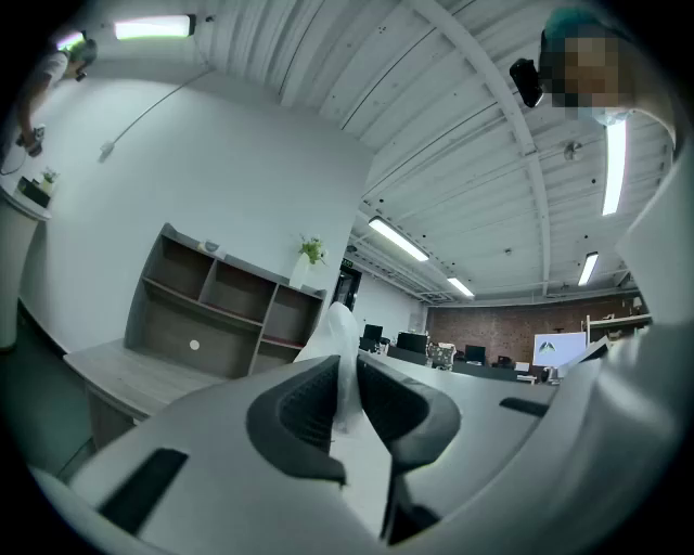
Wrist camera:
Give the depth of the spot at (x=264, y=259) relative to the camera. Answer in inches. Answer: 32.6 inches.
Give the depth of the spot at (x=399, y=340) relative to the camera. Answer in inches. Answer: 106.0 inches.
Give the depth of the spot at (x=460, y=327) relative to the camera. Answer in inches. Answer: 162.7 inches.
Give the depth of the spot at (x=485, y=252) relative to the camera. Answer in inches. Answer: 93.4 inches.
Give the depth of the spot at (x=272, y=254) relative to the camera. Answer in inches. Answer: 33.7 inches.
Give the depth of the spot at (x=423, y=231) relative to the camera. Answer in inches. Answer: 97.0 inches.
